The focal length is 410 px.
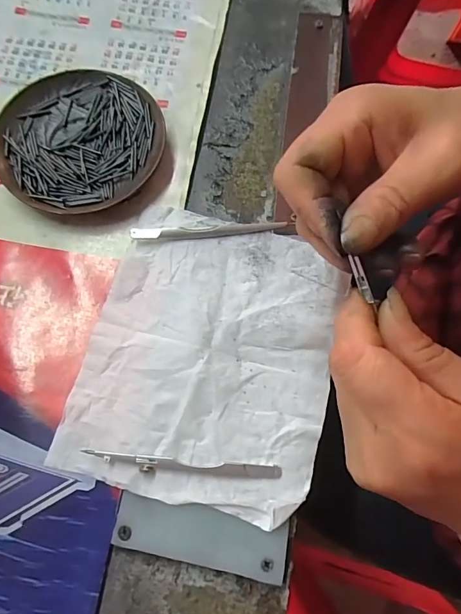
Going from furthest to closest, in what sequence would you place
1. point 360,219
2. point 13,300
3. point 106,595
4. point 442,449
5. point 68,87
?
1. point 68,87
2. point 13,300
3. point 106,595
4. point 360,219
5. point 442,449

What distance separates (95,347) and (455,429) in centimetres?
19.7

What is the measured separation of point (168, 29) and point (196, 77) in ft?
0.199

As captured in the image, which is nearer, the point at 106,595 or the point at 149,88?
the point at 106,595

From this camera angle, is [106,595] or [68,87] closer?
[106,595]

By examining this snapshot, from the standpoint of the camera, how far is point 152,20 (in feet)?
1.090

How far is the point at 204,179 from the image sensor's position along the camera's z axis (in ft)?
0.960

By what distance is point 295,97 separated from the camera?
315 millimetres

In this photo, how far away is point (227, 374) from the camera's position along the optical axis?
0.243m

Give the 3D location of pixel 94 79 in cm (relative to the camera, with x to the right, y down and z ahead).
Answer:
(-10.1, -17.0, 29.7)

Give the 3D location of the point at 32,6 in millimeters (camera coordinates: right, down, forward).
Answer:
(-168, -255, 335)

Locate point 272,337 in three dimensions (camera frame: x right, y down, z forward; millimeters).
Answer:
(26, 18, 248)

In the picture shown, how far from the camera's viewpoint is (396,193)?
0.545ft

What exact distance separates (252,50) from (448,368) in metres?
0.292

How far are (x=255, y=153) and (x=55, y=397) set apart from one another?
217mm

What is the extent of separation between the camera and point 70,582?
220 mm

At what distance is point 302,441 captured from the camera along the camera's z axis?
0.235 m

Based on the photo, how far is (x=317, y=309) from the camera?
0.831ft

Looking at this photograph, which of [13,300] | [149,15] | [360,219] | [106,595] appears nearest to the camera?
[360,219]

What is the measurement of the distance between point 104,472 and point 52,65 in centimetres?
30.9

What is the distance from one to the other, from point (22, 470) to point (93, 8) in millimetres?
364

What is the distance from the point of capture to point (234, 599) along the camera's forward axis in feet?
0.731

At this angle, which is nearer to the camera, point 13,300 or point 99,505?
point 99,505
